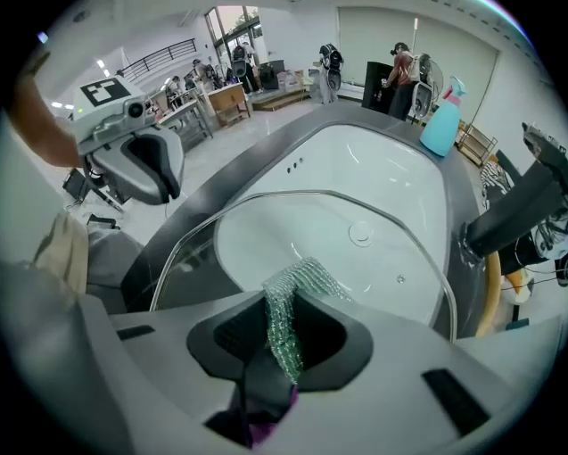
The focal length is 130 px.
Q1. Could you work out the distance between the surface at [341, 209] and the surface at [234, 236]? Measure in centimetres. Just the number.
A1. 25

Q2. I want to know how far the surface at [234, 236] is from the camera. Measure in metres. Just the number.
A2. 0.18

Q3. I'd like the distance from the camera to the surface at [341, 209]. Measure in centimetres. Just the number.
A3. 31

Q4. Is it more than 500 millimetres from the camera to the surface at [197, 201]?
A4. no

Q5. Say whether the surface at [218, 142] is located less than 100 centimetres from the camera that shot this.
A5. no

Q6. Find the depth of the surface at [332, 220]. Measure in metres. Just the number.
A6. 0.30

